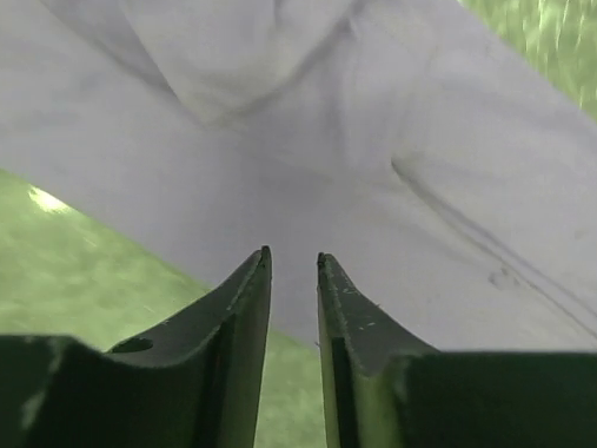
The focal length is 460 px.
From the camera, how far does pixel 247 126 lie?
26.5 centimetres

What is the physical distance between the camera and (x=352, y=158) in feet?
0.914

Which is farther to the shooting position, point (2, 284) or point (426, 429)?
point (2, 284)

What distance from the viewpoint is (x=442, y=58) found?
28.2cm

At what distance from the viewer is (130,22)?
246mm

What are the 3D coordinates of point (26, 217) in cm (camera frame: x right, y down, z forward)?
(-14.4, -0.4, 24.7)

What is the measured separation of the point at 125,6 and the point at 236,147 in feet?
0.312

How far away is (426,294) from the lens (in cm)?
30.1

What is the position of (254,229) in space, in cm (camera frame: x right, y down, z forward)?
(-2.6, 0.3, 27.3)

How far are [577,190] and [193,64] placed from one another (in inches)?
10.65

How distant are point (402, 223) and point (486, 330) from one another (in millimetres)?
100

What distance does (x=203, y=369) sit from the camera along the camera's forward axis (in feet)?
0.204

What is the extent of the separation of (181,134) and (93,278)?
0.306 ft

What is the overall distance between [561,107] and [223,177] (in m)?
0.231

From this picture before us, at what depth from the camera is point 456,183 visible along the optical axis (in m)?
0.295

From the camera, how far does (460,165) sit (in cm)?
29.3

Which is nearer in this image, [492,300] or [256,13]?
[256,13]

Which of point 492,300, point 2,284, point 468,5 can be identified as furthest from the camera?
point 492,300

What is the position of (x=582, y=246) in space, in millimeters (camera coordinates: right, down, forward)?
(204, 17, 324)

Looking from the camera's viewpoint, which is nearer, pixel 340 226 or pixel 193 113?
pixel 193 113

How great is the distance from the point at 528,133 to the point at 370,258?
136 mm

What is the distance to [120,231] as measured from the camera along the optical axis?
0.258 m

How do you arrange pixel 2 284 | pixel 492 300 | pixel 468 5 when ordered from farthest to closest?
pixel 492 300 > pixel 468 5 > pixel 2 284
